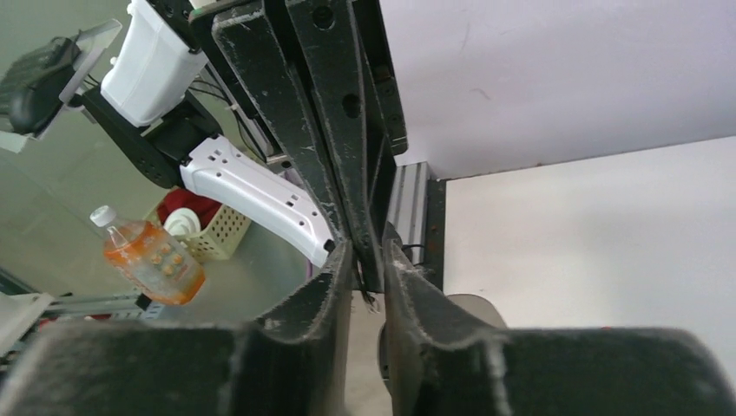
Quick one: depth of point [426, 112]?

I'd estimate 64 cm.

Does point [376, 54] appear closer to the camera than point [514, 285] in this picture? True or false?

True.

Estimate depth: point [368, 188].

Depth: 16 cm.

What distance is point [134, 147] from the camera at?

Close to 40 cm.

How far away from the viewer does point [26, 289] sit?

Its depth is about 147 cm.

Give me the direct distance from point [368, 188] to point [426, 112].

About 51 cm.

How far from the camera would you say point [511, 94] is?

It's roughly 60 cm from the lens.

